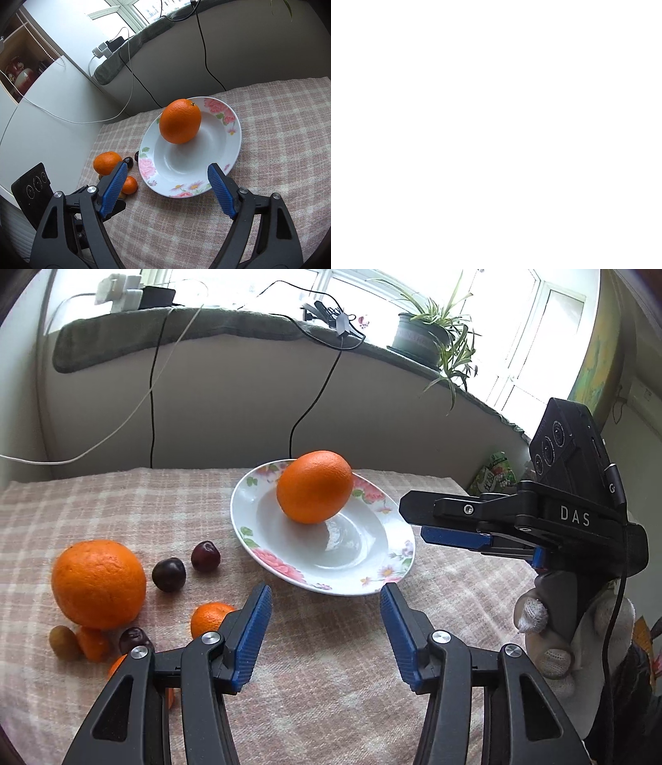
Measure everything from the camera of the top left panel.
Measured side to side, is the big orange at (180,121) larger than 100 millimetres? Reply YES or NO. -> NO
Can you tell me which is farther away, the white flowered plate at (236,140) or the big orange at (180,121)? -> The more distant is the big orange.
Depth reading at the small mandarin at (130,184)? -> Maybe 215 millimetres.
